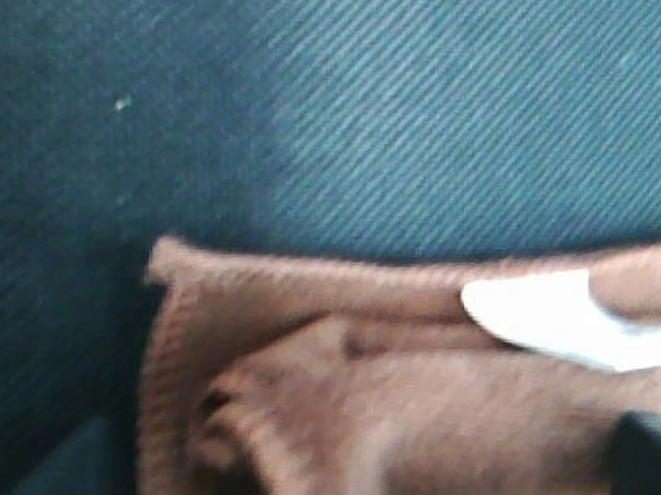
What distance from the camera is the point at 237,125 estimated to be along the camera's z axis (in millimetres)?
115

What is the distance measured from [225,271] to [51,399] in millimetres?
29

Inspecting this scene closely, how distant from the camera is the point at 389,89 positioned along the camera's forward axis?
12.2 cm

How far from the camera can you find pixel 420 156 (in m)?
0.12

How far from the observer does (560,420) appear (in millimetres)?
132

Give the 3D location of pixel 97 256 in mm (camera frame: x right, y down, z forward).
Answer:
(-31, 1, 109)

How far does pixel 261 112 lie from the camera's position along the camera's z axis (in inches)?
4.57

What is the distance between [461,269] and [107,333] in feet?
0.19

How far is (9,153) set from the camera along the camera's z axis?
4.16 inches

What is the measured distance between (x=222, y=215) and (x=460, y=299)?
0.139 feet

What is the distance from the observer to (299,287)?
123 millimetres

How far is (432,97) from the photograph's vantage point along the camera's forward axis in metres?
0.12

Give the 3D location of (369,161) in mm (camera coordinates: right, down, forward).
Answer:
(6, -13, 121)

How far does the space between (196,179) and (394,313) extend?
0.04m

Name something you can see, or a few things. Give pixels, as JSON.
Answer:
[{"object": "small white tag", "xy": [584, 323]}]
